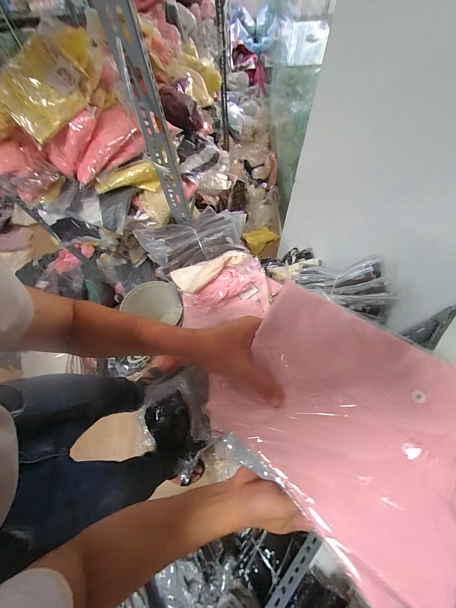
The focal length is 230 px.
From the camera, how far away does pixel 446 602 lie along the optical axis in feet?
0.553

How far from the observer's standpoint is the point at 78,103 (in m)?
0.660

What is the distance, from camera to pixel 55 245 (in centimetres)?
181.7

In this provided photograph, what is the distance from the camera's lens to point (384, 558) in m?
0.191

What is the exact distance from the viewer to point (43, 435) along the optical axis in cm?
47.5

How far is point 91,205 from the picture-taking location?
0.784 meters

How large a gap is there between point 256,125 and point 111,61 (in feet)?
5.558

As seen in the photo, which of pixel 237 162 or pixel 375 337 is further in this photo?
pixel 237 162

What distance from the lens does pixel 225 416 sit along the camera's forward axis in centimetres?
27.5

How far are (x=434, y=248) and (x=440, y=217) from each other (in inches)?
3.21

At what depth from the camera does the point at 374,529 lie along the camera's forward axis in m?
0.203

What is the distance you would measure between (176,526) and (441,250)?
0.847 m

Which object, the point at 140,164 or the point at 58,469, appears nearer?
the point at 58,469

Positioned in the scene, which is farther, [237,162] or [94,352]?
[237,162]

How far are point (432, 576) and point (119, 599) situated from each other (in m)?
0.341

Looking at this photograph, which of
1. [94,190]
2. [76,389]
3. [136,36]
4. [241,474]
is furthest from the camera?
[94,190]

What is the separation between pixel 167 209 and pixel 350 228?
0.638m

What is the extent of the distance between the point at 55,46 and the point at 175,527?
3.717 feet

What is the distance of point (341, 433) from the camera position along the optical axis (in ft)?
0.798

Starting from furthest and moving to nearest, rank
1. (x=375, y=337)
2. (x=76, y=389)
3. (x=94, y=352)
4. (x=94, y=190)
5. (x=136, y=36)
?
(x=94, y=190)
(x=76, y=389)
(x=136, y=36)
(x=94, y=352)
(x=375, y=337)

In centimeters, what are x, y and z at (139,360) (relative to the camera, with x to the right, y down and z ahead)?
(-48.2, 30.5, 125.3)

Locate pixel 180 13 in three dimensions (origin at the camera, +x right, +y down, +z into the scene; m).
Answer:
(-0.253, -1.554, 1.236)

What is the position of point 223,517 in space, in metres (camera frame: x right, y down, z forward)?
(-0.006, 0.266, 0.288)
